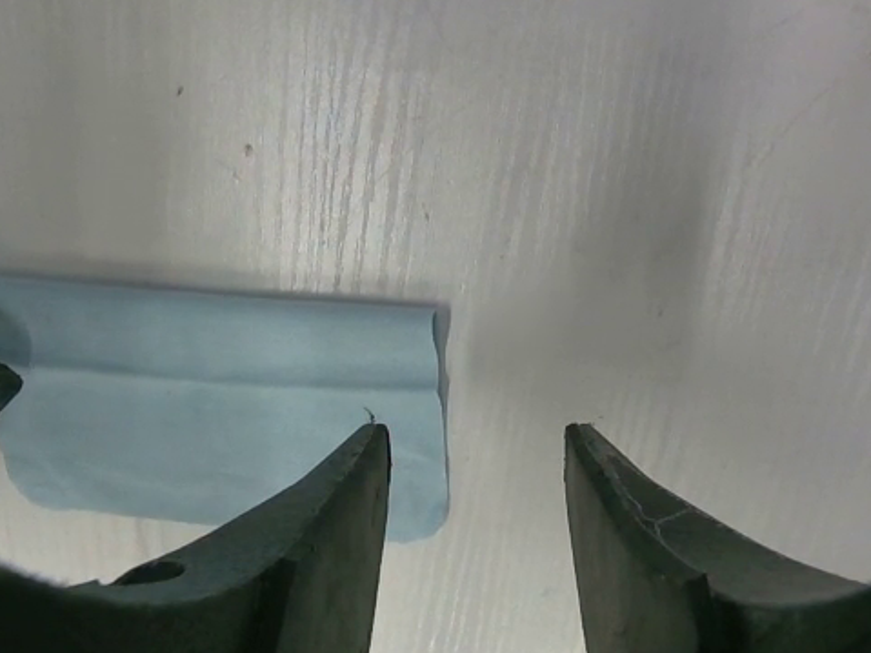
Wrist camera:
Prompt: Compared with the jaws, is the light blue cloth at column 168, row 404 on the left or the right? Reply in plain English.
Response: Horizontally, the light blue cloth is offset from the gripper to the left.

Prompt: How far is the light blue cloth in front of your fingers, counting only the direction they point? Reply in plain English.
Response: Only counting the approach direction, the light blue cloth is forward of the fingertip plane by 1.3 in.

